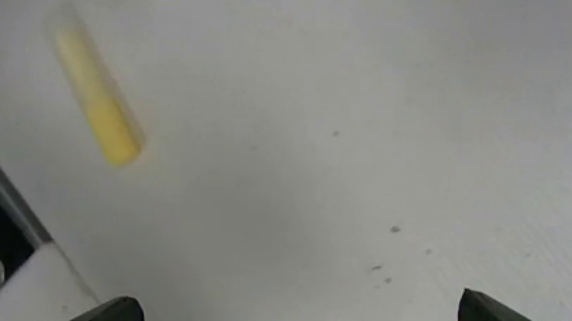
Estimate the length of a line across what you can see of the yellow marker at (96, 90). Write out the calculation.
Physical span: about 2.4 cm
Opposite edges: (80, 99), (111, 83)
Span in the image = sqrt((111 - 80)^2 + (99 - 83)^2) = 35 px
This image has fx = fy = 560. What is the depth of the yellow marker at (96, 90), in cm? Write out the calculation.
Distance = focal length * physical span / span in the image = 560 * 2.4 / 35 = 38.4 cm
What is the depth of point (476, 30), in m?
0.320
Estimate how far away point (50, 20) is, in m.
0.395
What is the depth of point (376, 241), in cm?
35.2
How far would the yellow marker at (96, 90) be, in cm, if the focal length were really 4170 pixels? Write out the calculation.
Distance = focal length * physical span / span in the image = 4170 * 2.4 / 35 = 285.9 cm
